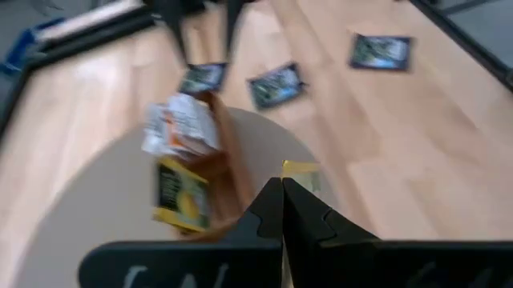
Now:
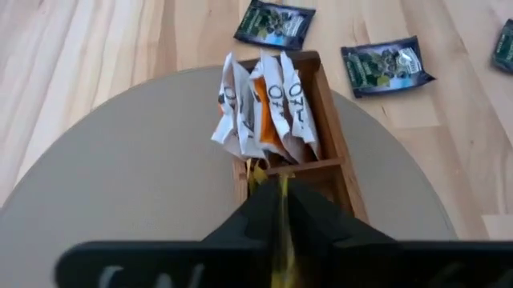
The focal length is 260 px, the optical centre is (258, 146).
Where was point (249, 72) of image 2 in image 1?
[166, 109]
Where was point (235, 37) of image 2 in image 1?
[177, 91]
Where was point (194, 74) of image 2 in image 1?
hidden
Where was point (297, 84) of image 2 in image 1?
[195, 109]
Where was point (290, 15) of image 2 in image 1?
[212, 69]
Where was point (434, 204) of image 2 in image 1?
[314, 165]
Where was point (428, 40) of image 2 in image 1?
[307, 61]
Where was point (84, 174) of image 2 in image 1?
[83, 204]
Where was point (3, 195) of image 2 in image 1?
[31, 231]
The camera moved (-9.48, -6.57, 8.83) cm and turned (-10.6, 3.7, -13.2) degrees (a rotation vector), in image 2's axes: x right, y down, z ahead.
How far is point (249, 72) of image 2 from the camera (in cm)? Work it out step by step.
Match in image 1: (166, 109)
Lens distortion: small
Without the rotation = (166, 109) rotated by (10.6, -3.7, 13.2) degrees = (159, 33)
Disparity in x = 159 - 249 = -90 px
Pixels from centre = 159 - 258 = -99 px
Depth = (focal length * move right - pixels from centre * move ahead) / disparity = (260 * (-9.48) - (-99) * 8.83) / (-90) = (-2464.8 - (-874.17)) / (-90) = -1590.63 / (-90) = 17.7 cm
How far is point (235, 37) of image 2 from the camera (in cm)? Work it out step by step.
Match in image 1: (177, 91)
Lens distortion: small
Without the rotation = (177, 91) rotated by (10.6, -3.7, 13.2) degrees = (174, 15)
Disparity in x = 174 - 235 = -61 px
Pixels from centre = 174 - 258 = -84 px
Depth = (focal length * move right - pixels from centre * move ahead) / disparity = (260 * (-9.48) - (-84) * 8.83) / (-61) = (-2464.8 - (-741.72)) / (-61) = -1723.08 / (-61) = 28.2 cm
